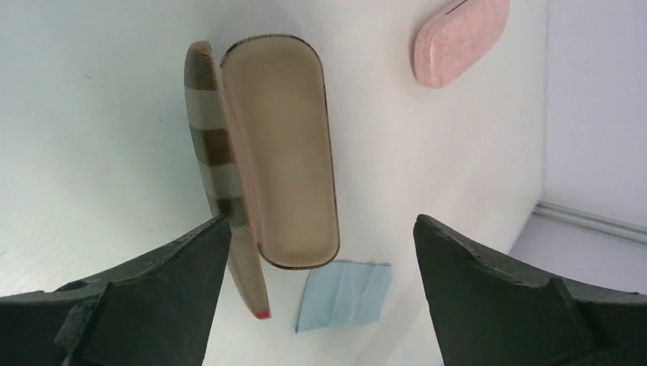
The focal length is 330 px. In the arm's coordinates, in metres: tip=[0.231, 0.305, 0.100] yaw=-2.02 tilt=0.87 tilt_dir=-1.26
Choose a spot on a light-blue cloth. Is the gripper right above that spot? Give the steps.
Light-blue cloth: pixel (346, 285)
Where the gripper would land: (230, 173)
Error right in the picture ≈ 0.112 m
Error up in the picture ≈ -0.142 m
Picture right, in the arm's axes = (cos(yaw), sin(yaw)) = (cos(-2.02), sin(-2.02)) = (-0.434, -0.901)
Picture up, in the arm's axes = (-sin(yaw), cos(yaw)) = (0.901, -0.434)
Move = error right × picture right + error up × picture up = 0.112 × (-0.434, -0.901) + (-0.142) × (0.901, -0.434) = (-0.177, -0.039) m
Target = tip + move = (0.231, 0.305) + (-0.177, -0.039) = (0.054, 0.266) m
Length of the move = √((-0.177)² + (-0.039)²) = 0.181 m
Lined up (within 0.02 m)? 0.181 ≥ 0.02, so no
